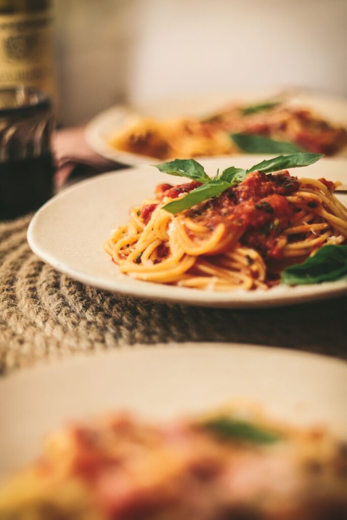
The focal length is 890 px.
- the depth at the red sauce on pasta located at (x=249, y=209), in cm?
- 49.7 centimetres
